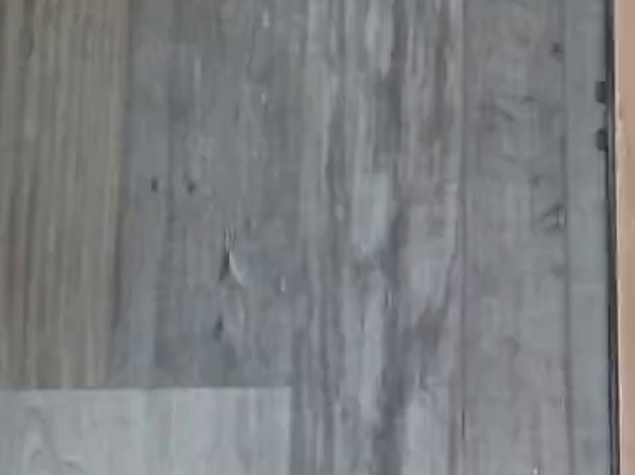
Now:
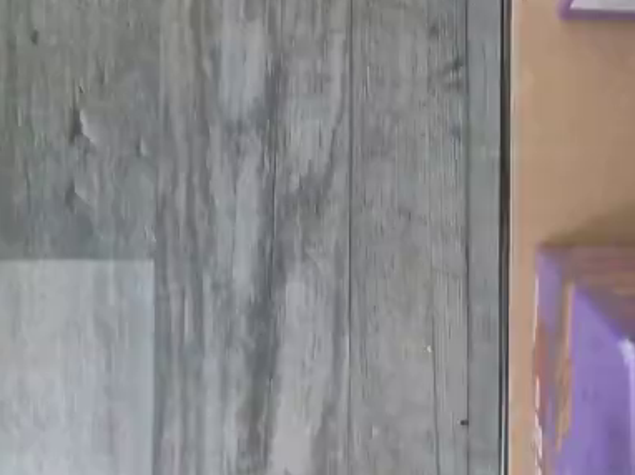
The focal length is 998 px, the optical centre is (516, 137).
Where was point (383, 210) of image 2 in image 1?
[492, 340]
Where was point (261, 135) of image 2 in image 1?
[385, 273]
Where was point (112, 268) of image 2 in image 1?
[253, 395]
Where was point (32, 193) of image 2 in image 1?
[184, 326]
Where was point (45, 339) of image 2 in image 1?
[191, 461]
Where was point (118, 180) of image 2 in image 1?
[260, 314]
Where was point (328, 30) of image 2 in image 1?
[444, 180]
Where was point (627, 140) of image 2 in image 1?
out of view
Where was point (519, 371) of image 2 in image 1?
out of view
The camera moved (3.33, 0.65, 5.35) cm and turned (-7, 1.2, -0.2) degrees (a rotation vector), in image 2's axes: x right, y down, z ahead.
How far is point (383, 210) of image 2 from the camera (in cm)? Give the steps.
In image 1: (492, 340)
Lens distortion: small
Corrected for the turn = (492, 340) rotated by (7, -1.2, 0.2) degrees = (471, 215)
Disparity in x = 471 − 383 = 88 px
Pixels from centre = 471 − 516 = -45 px
Depth = (focal length × move right − pixels from centre × move ahead) / disparity = (998 × 3.33 − (-45) × 5.35) / 88 = (3323.34 − (-240.75)) / 88 = 3564.09 / 88 = 40.5 cm
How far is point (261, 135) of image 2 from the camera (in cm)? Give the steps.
In image 1: (385, 273)
Lens distortion: small
Corrected for the turn = (385, 273) rotated by (7, -1.2, 0.2) degrees = (365, 150)
Disparity in x = 365 − 261 = 104 px
Pixels from centre = 365 − 516 = -151 px
Depth = (focal length × move right − pixels from centre × move ahead) / disparity = (998 × 3.33 − (-151) × 5.35) / 104 = (3323.34 − (-807.85)) / 104 = 4131.19 / 104 = 39.7 cm
